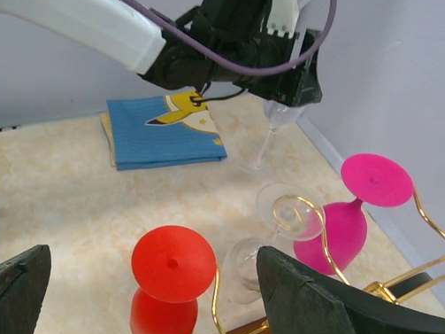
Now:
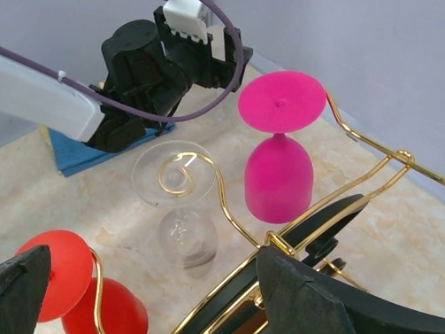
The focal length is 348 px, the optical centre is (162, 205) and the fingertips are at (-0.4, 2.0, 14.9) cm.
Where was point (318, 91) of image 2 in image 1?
[407, 183]
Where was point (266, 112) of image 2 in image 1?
[361, 182]
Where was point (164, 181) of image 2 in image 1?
[279, 212]
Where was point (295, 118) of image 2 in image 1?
[385, 197]
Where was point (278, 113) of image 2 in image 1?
[371, 187]
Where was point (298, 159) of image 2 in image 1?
[362, 227]
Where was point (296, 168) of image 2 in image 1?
[358, 235]
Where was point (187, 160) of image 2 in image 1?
[302, 205]
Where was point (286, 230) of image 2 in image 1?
[388, 285]
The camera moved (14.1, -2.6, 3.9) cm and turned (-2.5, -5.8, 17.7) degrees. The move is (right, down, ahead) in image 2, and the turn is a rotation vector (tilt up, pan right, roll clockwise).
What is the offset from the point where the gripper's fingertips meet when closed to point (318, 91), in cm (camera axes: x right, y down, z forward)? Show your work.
Match in image 1: (407, 183)
Lens distortion: small
Corrected for the turn = (407, 183) rotated by (2.5, 5.8, -17.7) degrees = (443, 80)
Disparity in x = 443 - 318 = 125 px
Pixels from centre = 443 - 162 = 281 px
Depth = (focal length × move right - pixels from centre × move ahead) / disparity = (348 × 14.1 - 281 × 3.9) / 125 = (4906.8 - 1095.9) / 125 = 3810.9 / 125 = 30.5 cm
Right of the camera = (x - centre x) × depth / focal length = (318 - 162) × 30.5 / 348 = 13.7 cm
Down from the camera = (y - centre y) × depth / focal length = (91 - 205) × 30.5 / 348 = -10.0 cm
Offset = (right, down, depth) - fingertips = (13.7, -10.0, 30.5) - (-0.4, 2.0, 14.9) = (14.1, -12.0, 15.6) cm
If I closed now, would that point be between the fingertips? no
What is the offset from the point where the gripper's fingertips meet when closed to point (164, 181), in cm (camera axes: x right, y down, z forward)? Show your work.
Match in image 1: (279, 212)
Lens distortion: small
Corrected for the turn = (279, 212) rotated by (2.5, 5.8, -17.7) degrees = (314, 154)
Disparity in x = 314 - 164 = 150 px
Pixels from centre = 314 - 162 = 152 px
Depth = (focal length × move right - pixels from centre × move ahead) / disparity = (348 × 14.1 - 152 × 3.9) / 150 = (4906.8 - 592.8) / 150 = 4314 / 150 = 28.8 cm
Right of the camera = (x - centre x) × depth / focal length = (164 - 162) × 28.8 / 348 = 0.2 cm
Down from the camera = (y - centre y) × depth / focal length = (181 - 205) × 28.8 / 348 = -2.0 cm
Offset = (right, down, depth) - fingertips = (0.2, -2.0, 28.8) - (-0.4, 2.0, 14.9) = (0.6, -4.0, 13.9) cm
If I closed now, would that point be between the fingertips? no
